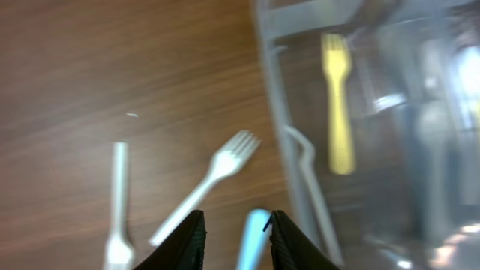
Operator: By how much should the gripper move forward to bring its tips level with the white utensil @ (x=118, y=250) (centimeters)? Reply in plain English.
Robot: Only counting the approach direction, the white utensil @ (x=118, y=250) is forward of the fingertip plane by 12.0 cm.
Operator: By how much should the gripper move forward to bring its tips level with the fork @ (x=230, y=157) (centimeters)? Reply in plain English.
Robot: Only counting the approach direction, the fork @ (x=230, y=157) is forward of the fingertip plane by 17.3 cm.
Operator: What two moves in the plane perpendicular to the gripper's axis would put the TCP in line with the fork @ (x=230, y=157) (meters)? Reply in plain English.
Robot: The sideways and vertical offset from the gripper's axis to the fork @ (x=230, y=157) is 0.011 m to the left and 0.076 m down.
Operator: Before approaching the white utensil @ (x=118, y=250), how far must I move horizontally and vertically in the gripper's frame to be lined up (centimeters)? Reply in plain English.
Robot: To line the gripper up with the white utensil @ (x=118, y=250) in its own frame, it should move 13.9 cm to the left and 16.8 cm down.
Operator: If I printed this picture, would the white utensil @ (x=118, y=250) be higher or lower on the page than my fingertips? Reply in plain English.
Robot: In the picture, the white utensil @ (x=118, y=250) appears lower than the fingertips.
